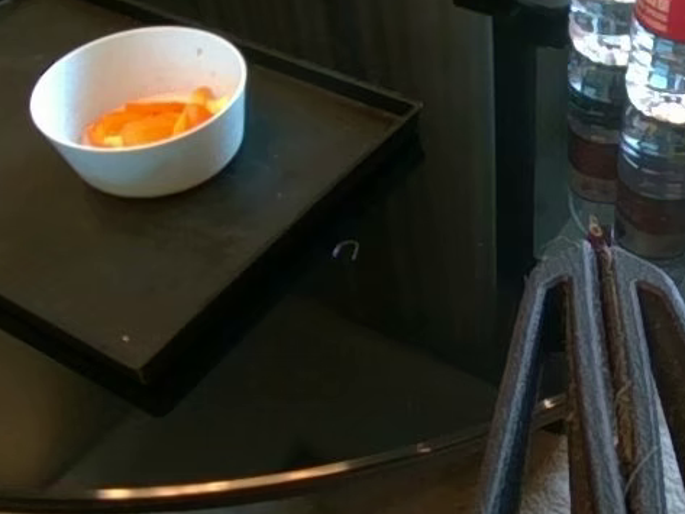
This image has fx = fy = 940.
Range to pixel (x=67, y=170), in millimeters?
598 mm
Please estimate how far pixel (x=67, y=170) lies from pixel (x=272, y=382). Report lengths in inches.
9 in
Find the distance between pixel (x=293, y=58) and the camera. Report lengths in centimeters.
63 cm
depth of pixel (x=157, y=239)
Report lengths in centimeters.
54 cm
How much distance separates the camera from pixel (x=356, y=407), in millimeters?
444 mm
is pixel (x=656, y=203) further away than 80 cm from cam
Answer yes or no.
no
